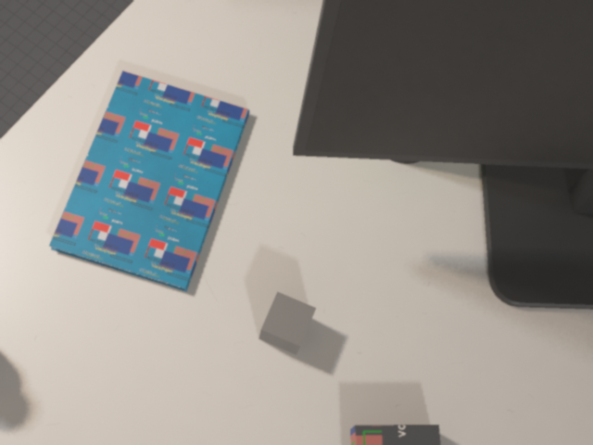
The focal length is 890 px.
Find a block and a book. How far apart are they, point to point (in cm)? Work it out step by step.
Block: at (286, 323), depth ≈ 74.6 cm
Book: at (151, 181), depth ≈ 80.6 cm
Difference in the image plane ≈ 17.3 cm
Depth difference = 80.6 − 74.6 = 6.0 cm
Straight-line distance = √(difference in the image plane² + depth difference²) = √(17.3² + 6.0²) = 18.3 cm
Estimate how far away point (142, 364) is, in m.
0.759
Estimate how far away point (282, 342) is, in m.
0.754
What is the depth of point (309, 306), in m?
0.753
